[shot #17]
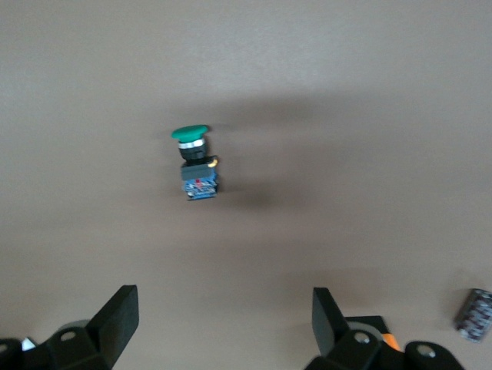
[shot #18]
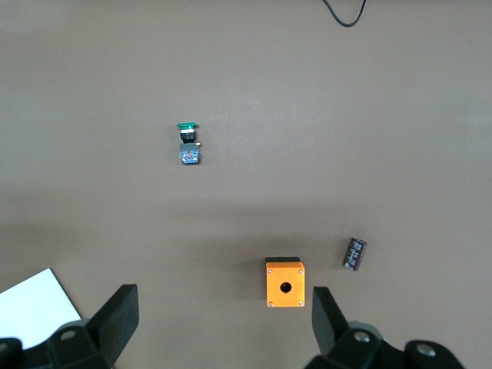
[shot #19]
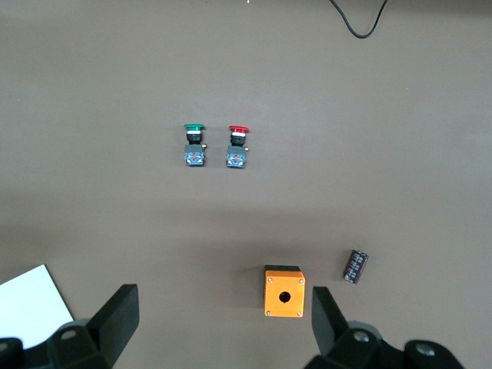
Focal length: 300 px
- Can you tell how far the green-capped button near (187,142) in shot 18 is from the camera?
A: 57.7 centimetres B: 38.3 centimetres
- A
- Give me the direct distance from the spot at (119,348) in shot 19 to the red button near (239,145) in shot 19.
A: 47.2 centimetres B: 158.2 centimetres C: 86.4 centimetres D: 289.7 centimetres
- A
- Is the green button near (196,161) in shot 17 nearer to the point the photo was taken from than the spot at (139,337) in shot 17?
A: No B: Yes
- B
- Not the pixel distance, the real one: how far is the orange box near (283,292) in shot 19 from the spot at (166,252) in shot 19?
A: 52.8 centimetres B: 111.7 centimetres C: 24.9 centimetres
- C
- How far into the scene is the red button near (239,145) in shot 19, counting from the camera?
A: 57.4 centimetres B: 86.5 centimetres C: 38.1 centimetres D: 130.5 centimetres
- A
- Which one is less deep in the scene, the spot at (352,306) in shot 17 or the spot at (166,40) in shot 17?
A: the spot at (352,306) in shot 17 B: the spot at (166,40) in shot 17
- B
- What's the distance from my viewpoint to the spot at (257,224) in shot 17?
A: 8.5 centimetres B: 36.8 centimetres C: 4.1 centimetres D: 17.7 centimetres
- B
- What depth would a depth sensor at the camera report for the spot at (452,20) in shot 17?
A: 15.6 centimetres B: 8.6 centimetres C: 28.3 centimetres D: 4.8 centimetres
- C
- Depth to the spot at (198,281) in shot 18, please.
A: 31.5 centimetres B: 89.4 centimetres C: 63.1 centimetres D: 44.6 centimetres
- C
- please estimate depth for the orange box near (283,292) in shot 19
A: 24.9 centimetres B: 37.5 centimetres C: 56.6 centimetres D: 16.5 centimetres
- C
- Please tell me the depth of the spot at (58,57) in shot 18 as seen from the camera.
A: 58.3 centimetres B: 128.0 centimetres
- A
